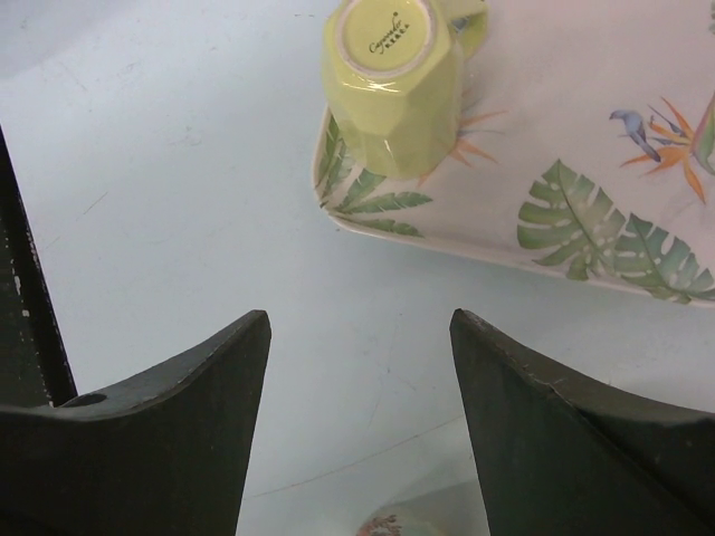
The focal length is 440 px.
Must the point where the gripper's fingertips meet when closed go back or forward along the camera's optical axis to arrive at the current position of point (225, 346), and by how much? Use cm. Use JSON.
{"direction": "back", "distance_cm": 4.2}

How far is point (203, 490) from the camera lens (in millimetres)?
89

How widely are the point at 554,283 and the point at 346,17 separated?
21.1 cm

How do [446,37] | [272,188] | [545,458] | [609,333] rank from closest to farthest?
1. [545,458]
2. [446,37]
3. [609,333]
4. [272,188]

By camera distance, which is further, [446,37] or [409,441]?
[409,441]

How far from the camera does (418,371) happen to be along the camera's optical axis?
0.306 meters

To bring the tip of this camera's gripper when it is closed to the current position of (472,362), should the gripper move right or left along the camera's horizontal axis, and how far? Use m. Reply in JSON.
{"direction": "right", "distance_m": 0.032}

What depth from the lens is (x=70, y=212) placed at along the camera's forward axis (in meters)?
0.354

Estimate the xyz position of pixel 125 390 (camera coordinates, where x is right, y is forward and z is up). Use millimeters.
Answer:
(-45, 81, -22)

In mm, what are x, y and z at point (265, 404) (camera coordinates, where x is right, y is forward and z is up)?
(-71, 318, -98)

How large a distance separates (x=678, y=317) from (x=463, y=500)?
18.9 centimetres

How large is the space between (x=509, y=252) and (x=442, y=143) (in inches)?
3.46

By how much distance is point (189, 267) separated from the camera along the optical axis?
0.336m

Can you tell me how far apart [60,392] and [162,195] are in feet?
0.569

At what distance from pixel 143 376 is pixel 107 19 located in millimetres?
403

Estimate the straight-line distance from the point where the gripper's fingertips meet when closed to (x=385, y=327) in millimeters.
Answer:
165

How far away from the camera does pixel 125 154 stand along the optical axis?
0.353 m

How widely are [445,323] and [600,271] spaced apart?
11.0 centimetres

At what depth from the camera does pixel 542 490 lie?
0.079 meters

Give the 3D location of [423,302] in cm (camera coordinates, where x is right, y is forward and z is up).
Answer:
(4.3, 30.9, -2.2)

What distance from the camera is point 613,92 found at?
30.0 centimetres

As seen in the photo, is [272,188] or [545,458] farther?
[272,188]

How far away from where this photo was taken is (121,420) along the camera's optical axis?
0.199 ft

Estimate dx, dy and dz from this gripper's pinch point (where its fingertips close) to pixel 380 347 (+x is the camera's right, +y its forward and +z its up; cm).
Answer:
(1.4, 16.1, -3.8)

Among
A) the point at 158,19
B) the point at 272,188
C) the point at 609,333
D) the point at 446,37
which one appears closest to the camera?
the point at 446,37

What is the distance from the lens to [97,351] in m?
0.339

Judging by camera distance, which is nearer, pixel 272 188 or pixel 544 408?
pixel 544 408
